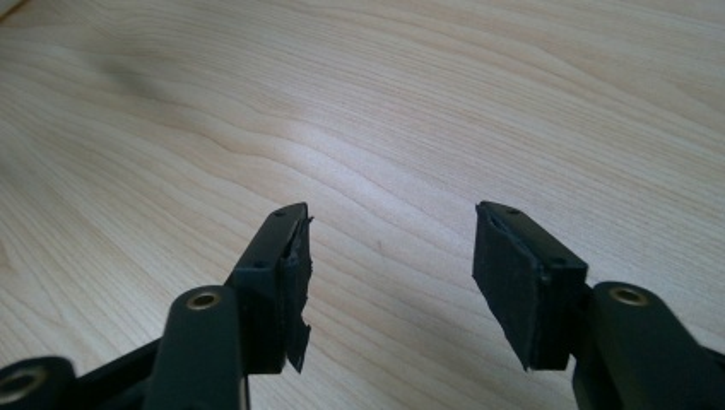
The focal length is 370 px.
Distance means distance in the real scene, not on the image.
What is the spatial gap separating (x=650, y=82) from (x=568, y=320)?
0.533ft

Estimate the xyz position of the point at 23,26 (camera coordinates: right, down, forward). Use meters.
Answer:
(-0.256, -0.135, 0.281)

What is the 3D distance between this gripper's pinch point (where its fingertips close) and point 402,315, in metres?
0.05

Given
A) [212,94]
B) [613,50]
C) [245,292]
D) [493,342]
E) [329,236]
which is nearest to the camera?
[245,292]

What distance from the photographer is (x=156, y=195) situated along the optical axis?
0.617ft

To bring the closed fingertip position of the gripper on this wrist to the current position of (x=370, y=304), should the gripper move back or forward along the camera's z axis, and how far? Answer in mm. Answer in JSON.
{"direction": "forward", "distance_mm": 35}

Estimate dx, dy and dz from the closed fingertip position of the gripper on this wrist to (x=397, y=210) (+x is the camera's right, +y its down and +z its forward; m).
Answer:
(0.007, -0.004, 0.052)

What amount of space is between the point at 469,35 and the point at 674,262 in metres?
0.15

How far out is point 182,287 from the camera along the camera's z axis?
0.535ft

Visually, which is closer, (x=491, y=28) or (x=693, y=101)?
(x=693, y=101)

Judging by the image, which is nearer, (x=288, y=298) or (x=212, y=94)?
(x=288, y=298)

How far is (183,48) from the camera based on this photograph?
238 millimetres

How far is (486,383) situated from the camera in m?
0.13

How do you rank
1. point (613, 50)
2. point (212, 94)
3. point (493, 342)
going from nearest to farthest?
1. point (493, 342)
2. point (613, 50)
3. point (212, 94)

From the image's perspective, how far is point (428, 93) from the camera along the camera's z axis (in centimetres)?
19.1

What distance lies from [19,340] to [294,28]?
21.3 cm

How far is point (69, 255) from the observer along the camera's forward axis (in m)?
0.18

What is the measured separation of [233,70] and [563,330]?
0.22 m

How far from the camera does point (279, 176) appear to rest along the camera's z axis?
0.18 metres

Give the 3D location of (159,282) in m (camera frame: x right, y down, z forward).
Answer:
(-0.091, 0.035, 0.166)

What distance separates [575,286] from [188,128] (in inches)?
7.90

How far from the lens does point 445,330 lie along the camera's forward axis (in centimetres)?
13.9

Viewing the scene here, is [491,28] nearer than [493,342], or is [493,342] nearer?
[493,342]

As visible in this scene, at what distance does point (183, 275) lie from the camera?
166 mm

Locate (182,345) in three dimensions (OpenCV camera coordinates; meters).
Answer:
(-0.026, 0.021, 0.054)

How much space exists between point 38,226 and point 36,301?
0.141 ft

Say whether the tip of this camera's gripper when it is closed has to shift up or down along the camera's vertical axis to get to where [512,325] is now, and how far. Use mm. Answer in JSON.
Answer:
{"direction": "down", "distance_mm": 20}
